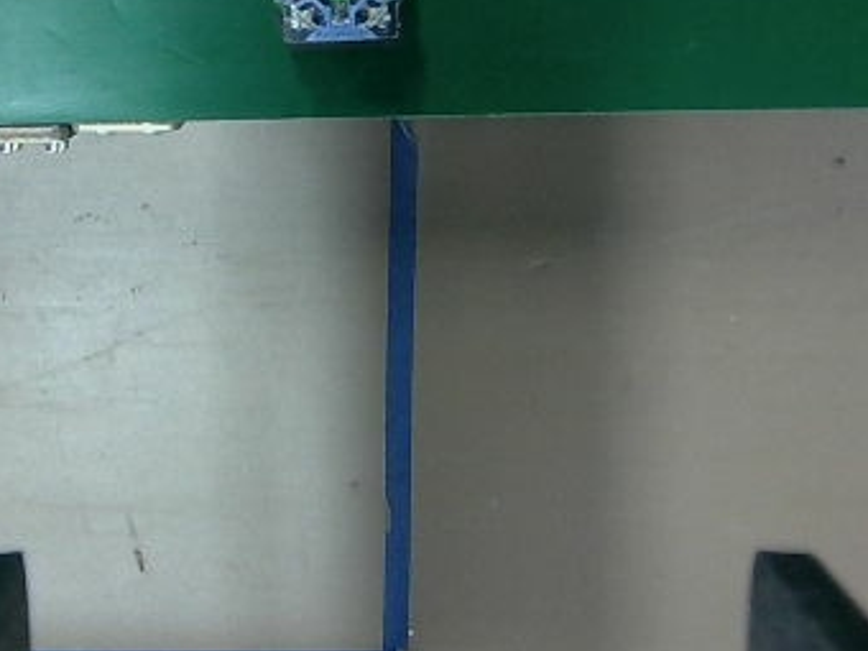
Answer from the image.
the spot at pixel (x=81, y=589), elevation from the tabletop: 0.0 inches
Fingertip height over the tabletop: 11.2 inches
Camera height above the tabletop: 17.0 inches
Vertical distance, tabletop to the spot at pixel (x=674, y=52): 2.8 inches
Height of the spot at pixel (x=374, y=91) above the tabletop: 2.8 inches
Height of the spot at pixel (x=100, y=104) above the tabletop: 2.8 inches
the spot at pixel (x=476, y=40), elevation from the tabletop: 2.8 inches
